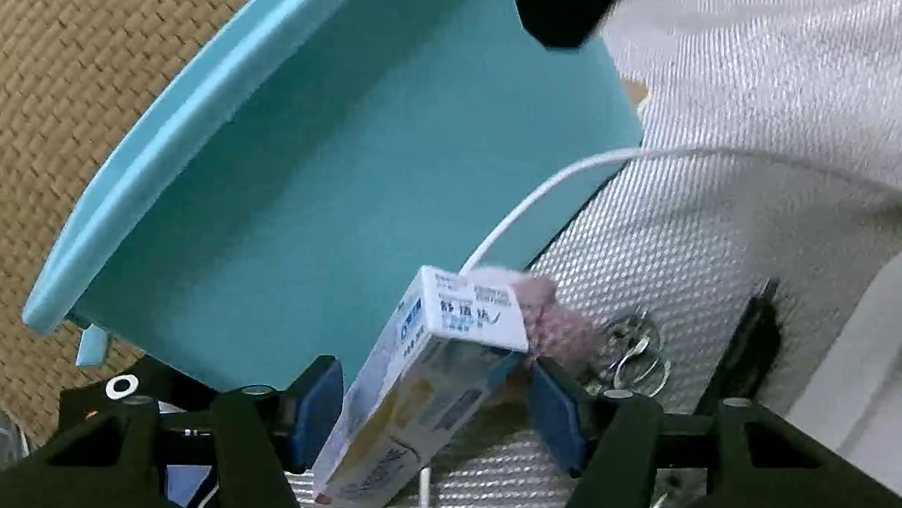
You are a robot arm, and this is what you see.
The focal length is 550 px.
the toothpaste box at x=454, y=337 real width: 0.04 m.
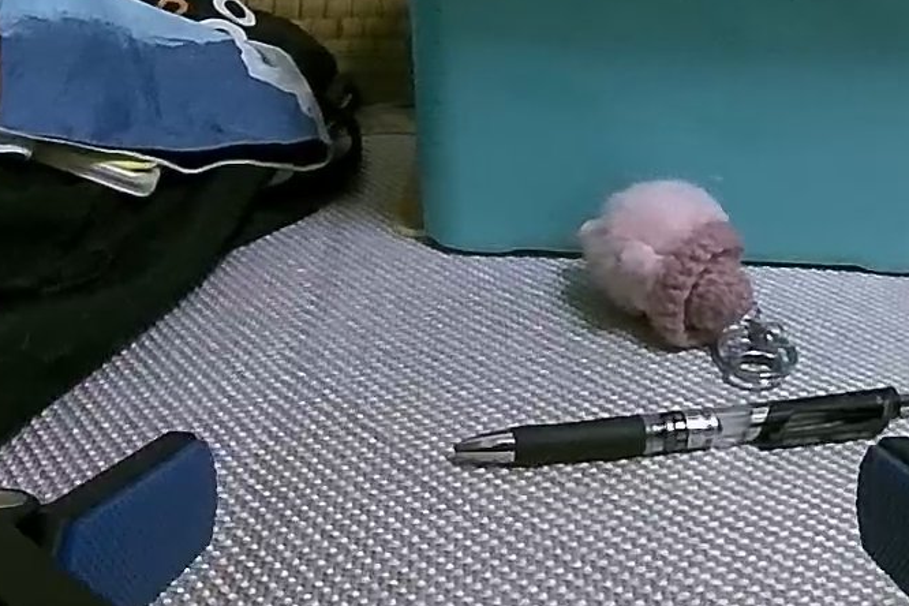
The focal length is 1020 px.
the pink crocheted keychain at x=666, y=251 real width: 0.04 m.
